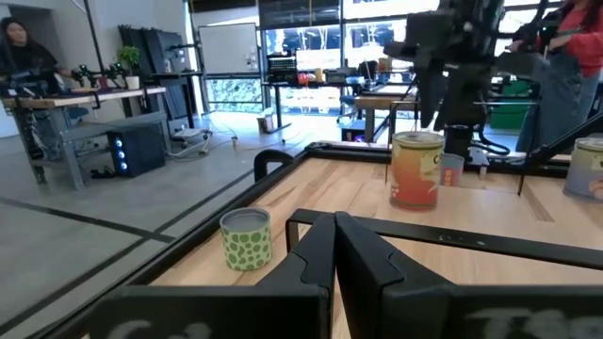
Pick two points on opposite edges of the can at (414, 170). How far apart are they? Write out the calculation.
Real span ≈ 6.6 cm
Endpoints: (391, 169), (440, 172)
Span in the image = √((440 − 391)² + (172 − 169)²) = 49 px
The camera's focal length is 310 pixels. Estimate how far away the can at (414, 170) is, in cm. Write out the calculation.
Depth = focal length × real span / span in the image = 310 × 6.6 / 49 = 41.8 cm
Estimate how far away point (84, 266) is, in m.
1.676
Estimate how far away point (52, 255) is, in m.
1.782
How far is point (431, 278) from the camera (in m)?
0.061
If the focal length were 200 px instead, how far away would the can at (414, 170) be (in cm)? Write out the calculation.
Depth = focal length × real span / span in the image = 200 × 6.6 / 49 = 26.9 cm
